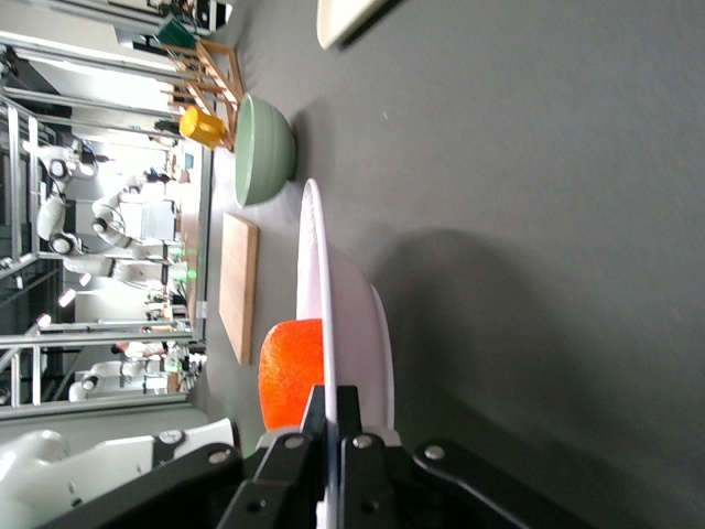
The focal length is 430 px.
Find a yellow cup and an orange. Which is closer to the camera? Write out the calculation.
Yellow cup: at (204, 127), depth ≈ 89.4 cm
Orange: at (292, 347), depth ≈ 20.9 cm
Compare the depths: 20.9 < 89.4
Answer: orange
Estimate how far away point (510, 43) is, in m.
0.192
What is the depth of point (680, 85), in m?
0.127
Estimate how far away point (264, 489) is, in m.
0.092
